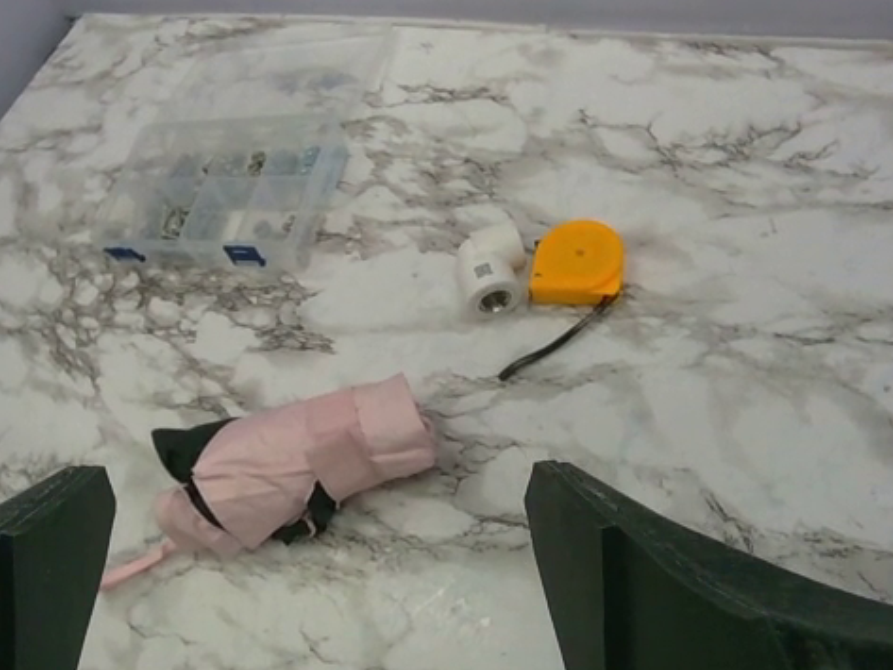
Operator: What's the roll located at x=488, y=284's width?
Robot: 3.5 cm
